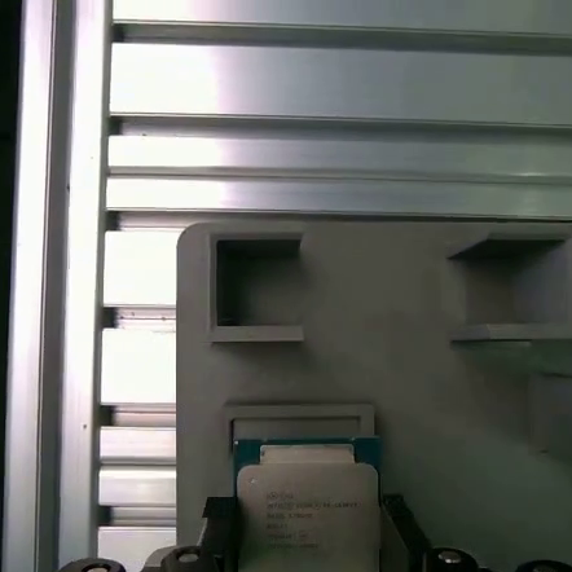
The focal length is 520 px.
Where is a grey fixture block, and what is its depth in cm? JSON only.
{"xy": [519, 277], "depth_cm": 20.2}
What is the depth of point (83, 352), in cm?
20.9
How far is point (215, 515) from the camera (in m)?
0.142
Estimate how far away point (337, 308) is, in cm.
20.6
